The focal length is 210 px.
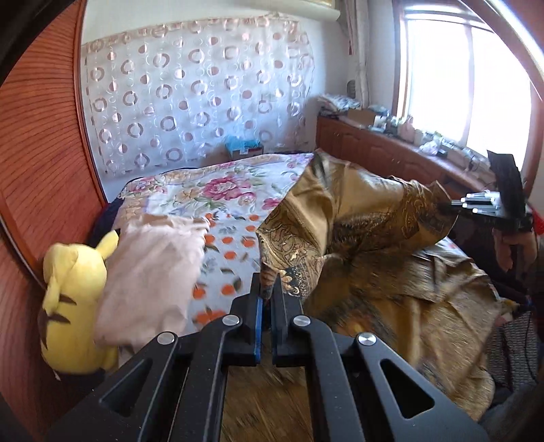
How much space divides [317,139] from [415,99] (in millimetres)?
1165

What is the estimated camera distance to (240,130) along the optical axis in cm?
184.0

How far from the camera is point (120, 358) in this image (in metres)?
0.174

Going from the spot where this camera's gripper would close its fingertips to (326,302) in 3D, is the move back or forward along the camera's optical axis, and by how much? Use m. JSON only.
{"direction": "forward", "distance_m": 0.124}

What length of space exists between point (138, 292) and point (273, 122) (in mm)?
2014

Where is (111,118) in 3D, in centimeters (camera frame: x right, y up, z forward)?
(-134.2, 95.5, 125.5)

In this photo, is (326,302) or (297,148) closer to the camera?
(326,302)

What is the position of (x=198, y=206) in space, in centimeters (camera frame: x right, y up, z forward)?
(-31.4, 10.4, 92.6)

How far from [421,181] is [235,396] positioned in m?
1.582

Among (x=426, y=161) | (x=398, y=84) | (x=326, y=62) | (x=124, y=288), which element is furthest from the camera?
(x=326, y=62)

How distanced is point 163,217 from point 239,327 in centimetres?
31.0

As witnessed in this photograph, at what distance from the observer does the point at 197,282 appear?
280 millimetres

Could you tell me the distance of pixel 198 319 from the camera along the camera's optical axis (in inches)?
9.25

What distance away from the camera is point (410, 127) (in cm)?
128.1

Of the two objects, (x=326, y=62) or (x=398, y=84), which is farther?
(x=326, y=62)

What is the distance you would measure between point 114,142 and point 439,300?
7.173 ft

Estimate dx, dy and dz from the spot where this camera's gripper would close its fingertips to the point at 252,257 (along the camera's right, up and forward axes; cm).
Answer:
(-2.3, -0.9, 19.1)

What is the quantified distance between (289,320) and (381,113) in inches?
82.76

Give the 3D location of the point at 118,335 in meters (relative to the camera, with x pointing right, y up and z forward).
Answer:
(-0.168, -0.120, 0.171)

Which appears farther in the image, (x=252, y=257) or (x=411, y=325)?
(x=252, y=257)

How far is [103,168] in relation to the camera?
4.791 feet

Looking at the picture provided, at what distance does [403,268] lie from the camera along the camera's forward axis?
0.288 meters

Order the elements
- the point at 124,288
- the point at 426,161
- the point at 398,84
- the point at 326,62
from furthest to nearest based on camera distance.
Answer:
1. the point at 326,62
2. the point at 398,84
3. the point at 426,161
4. the point at 124,288

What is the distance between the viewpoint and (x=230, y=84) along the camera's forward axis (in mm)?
1538

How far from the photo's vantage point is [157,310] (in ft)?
0.672

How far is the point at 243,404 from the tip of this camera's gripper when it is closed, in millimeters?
142

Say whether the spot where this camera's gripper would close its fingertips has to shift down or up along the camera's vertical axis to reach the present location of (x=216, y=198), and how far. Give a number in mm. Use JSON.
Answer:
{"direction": "up", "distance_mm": 184}
